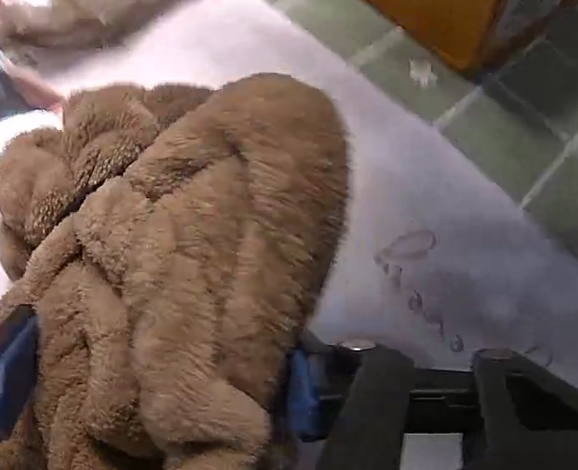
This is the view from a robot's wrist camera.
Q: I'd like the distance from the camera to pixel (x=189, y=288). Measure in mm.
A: About 120 millimetres
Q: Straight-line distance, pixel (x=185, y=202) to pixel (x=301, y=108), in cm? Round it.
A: About 3 centimetres
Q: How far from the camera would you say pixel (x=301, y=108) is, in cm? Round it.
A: About 13 centimetres
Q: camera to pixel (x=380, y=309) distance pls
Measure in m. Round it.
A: About 0.21 metres
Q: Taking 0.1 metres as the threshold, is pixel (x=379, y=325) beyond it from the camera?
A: Yes
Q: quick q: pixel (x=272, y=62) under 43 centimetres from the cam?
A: Yes
